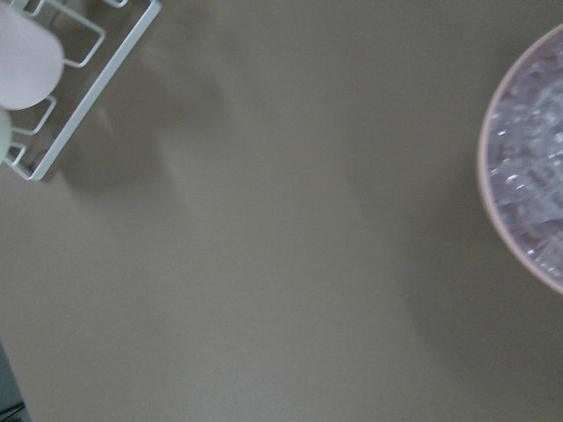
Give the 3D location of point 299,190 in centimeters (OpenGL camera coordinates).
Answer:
(1.6, 2.2, -38.3)

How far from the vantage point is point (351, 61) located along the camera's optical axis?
0.37 meters

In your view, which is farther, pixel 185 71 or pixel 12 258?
pixel 12 258

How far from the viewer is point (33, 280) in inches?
17.28

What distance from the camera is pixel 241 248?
0.40m

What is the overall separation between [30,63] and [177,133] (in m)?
0.13

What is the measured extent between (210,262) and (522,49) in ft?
1.10

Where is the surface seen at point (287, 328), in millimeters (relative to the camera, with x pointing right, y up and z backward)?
(5, -110, -390)

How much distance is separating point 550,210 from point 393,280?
0.443 ft

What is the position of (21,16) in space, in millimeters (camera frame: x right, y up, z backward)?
(-196, 148, -305)

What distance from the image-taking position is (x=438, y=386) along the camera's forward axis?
36.7 cm

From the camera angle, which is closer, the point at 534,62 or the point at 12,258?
the point at 534,62

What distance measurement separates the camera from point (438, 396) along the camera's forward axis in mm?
367

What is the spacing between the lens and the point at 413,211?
0.36 meters

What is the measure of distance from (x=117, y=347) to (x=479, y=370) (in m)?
0.35

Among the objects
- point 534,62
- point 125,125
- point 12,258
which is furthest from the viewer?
point 12,258

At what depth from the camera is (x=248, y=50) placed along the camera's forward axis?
0.39 metres

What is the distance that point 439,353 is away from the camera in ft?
1.20

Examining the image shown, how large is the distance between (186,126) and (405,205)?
221 mm

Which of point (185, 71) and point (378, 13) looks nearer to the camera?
point (378, 13)

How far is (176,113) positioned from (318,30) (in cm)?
15.7

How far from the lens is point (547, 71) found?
0.28 m

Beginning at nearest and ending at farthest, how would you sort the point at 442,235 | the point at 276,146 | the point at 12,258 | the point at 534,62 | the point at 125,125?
the point at 534,62
the point at 442,235
the point at 276,146
the point at 125,125
the point at 12,258
